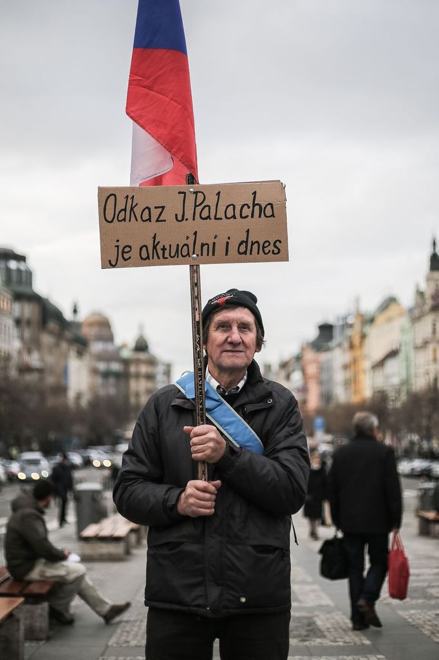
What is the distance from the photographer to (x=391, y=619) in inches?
354

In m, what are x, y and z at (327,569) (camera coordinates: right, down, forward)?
(0.92, 2.03, 8.50)

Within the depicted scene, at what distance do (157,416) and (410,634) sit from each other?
4950 millimetres

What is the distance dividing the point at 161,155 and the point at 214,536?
1.95 meters

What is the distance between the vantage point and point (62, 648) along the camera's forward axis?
813cm

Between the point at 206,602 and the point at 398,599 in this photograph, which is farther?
the point at 398,599

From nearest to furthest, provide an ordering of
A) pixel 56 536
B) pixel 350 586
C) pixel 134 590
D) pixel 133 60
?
pixel 133 60 < pixel 350 586 < pixel 134 590 < pixel 56 536

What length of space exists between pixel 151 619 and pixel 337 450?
16.6 ft

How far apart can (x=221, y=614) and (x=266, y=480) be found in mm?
544

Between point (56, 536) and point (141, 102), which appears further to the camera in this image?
point (56, 536)

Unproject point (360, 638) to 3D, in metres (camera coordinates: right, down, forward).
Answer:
(1.15, 2.51, 8.16)

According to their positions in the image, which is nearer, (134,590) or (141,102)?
(141,102)

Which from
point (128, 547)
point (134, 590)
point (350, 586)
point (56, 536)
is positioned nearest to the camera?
point (350, 586)

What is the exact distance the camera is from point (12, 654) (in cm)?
715

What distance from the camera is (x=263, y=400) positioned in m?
4.19

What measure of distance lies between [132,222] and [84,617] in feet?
20.4

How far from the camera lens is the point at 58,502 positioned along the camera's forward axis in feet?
97.6

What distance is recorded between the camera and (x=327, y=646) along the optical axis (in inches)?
309

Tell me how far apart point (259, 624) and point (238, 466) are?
633 millimetres

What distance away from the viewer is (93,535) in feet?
49.4

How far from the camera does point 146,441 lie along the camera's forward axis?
4.14 metres

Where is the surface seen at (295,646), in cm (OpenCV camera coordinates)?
(60, 249, 788)

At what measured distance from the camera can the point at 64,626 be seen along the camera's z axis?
9117 mm
